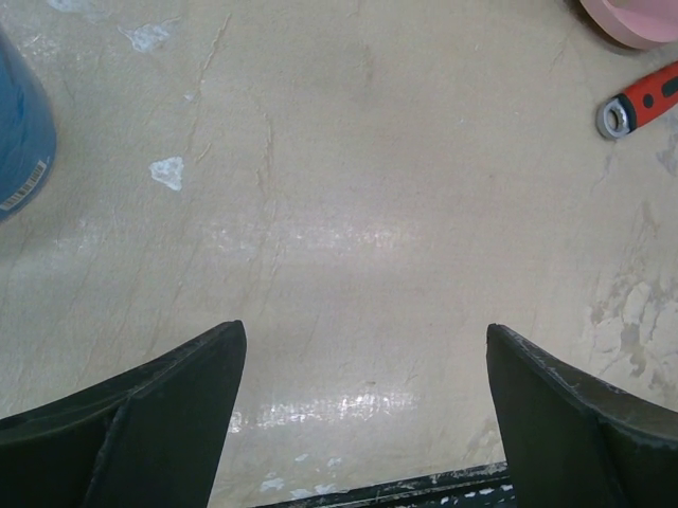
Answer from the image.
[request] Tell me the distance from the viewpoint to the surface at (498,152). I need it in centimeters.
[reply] 32.2
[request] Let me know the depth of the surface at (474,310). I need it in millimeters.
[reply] 310
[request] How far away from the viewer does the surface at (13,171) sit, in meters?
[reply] 0.186
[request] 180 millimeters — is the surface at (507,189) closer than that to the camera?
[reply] Nope.
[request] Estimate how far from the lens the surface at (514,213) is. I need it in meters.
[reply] 0.325
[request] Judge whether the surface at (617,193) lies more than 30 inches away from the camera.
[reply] Nope.
